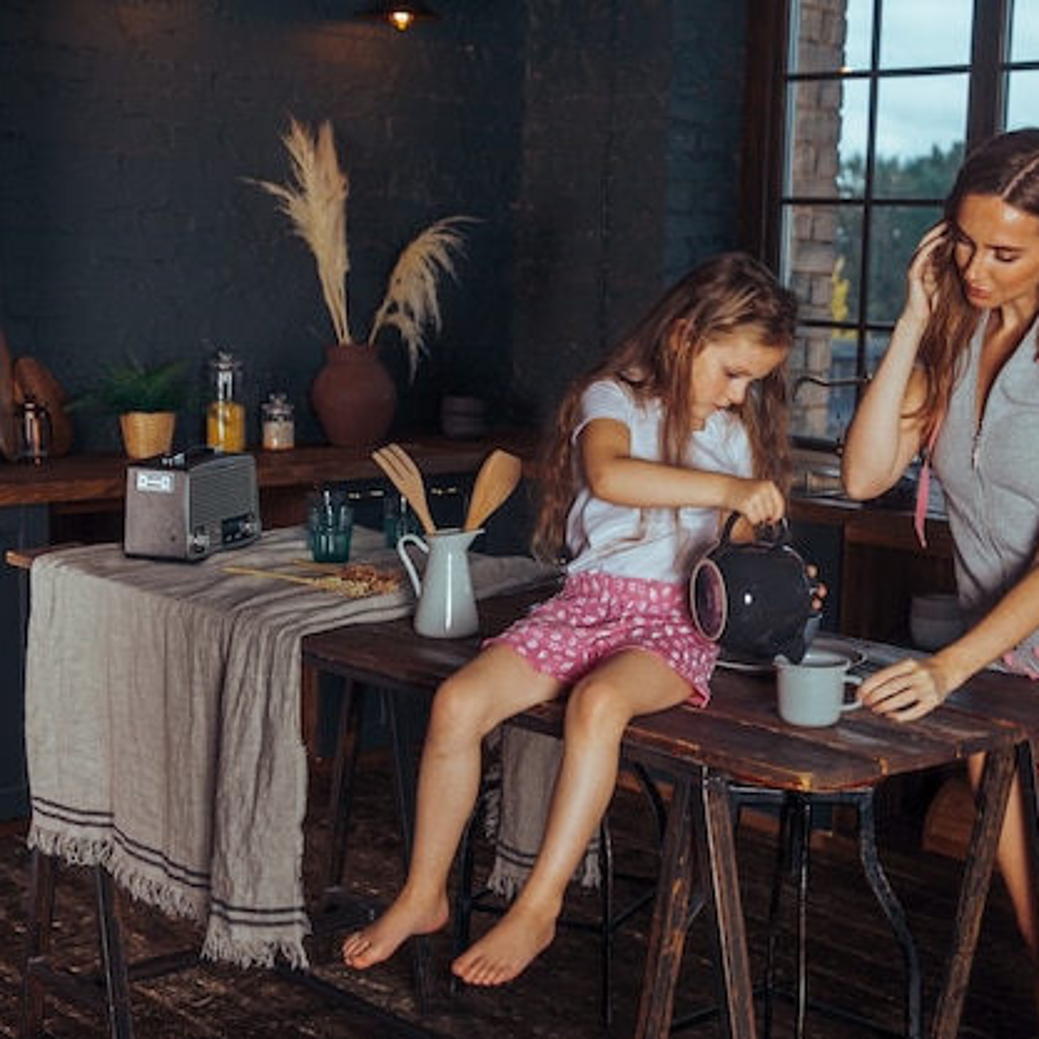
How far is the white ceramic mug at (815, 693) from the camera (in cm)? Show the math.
Edge pixels: (777, 703), (857, 703)
Physical size parallel to the image plane ≈ 11.5 cm
Apparent size = 857 - 777 = 80 px
Focal length ≈ 1970 px
Distance from the camera = focal length · physical size / apparent size = 1970 · 11.5 / 80 = 283.2 cm
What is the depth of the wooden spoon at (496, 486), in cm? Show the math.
Edge pixels: (510, 452), (470, 531)
Physical size parallel to the image plane ≈ 16.1 cm
Apparent size = √((510 - 470)² + (531 - 452)²) = 89 px
Distance from the camera = focal length · physical size / apparent size = 1970 · 16.1 / 89 = 356.4 cm
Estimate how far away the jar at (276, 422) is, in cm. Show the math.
Edge pixels: (278, 392), (277, 451)
Physical size parallel to the image plane ≈ 17.9 cm
Apparent size = √((278 - 277)² + (451 - 392)²) = 59 px
Distance from the camera = focal length · physical size / apparent size = 1970 · 17.9 / 59 = 597.7 cm
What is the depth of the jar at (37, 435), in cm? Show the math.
Edge pixels: (35, 399), (35, 464)
Physical size parallel to the image plane ≈ 17.8 cm
Apparent size = 464 - 399 = 65 px
Distance from the camera = focal length · physical size / apparent size = 1970 · 17.8 / 65 = 539.5 cm
